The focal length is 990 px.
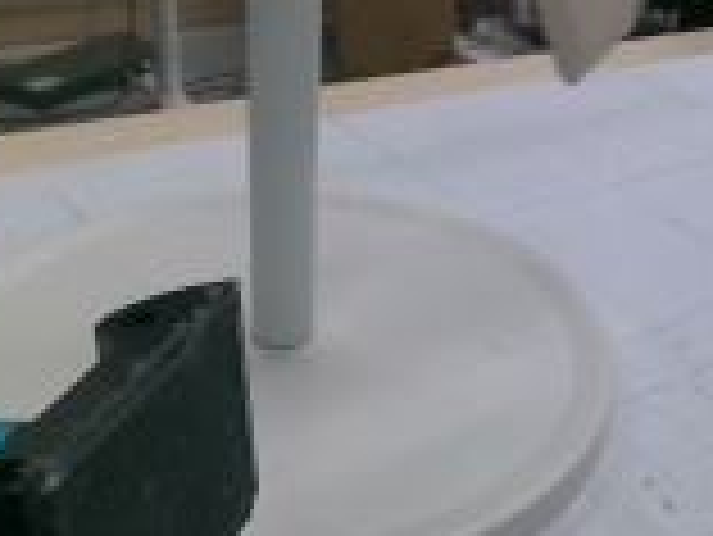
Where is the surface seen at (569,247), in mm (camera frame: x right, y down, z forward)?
(87, -8, 393)

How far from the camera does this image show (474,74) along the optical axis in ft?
1.898

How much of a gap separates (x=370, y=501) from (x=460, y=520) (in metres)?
0.023

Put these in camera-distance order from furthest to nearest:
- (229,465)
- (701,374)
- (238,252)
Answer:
(238,252), (701,374), (229,465)

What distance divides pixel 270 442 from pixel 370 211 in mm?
142

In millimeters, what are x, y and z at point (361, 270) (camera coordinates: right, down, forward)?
(3, 1, 352)

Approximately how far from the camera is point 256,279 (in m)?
0.302

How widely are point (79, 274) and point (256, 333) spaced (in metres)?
0.073

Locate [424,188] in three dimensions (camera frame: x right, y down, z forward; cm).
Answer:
(3.1, -3.5, 43.9)

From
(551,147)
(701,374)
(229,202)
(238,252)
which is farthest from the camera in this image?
(551,147)

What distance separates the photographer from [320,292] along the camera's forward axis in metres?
0.339

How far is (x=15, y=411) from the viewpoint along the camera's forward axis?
284 millimetres

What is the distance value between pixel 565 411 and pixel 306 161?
103 mm

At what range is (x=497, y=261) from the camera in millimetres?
360

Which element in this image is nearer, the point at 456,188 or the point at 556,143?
the point at 456,188

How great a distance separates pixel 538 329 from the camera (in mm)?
320

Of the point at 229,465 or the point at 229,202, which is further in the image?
the point at 229,202

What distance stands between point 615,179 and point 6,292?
0.263 meters

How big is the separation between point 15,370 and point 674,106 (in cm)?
38.8

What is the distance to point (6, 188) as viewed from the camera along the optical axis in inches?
16.96

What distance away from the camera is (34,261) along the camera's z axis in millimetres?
356

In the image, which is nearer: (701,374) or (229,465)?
(229,465)

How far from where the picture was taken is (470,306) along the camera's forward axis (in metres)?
0.333
